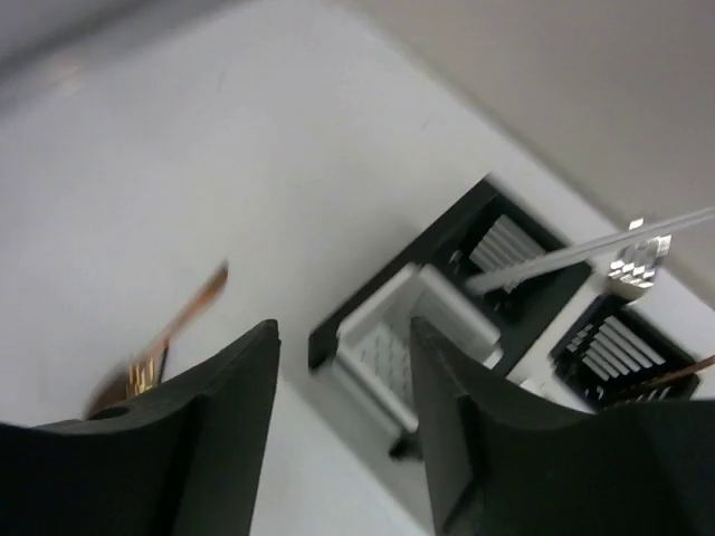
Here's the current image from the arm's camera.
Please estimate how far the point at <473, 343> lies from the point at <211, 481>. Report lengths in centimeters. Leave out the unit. 24.5
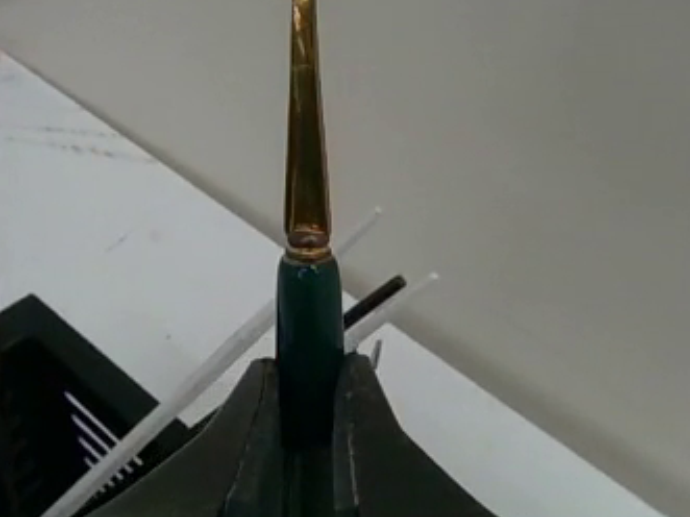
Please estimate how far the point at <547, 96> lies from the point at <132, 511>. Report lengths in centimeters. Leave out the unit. 26.8
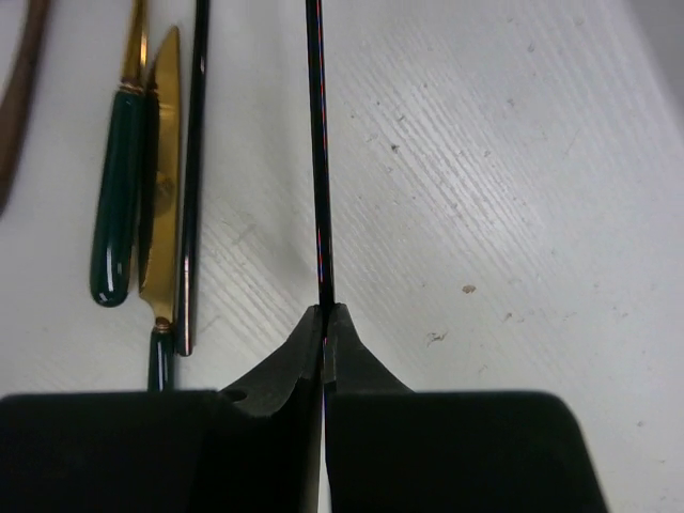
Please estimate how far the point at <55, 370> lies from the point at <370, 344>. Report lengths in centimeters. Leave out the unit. 13.9
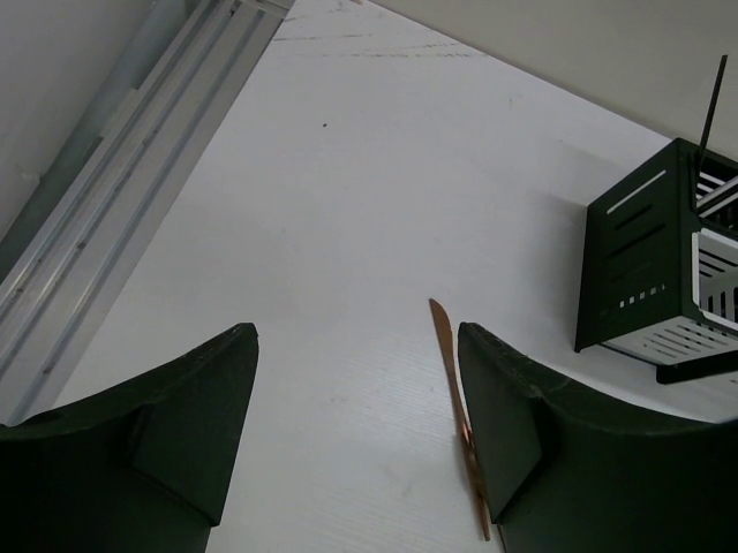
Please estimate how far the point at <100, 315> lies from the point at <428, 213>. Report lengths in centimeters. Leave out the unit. 31.9
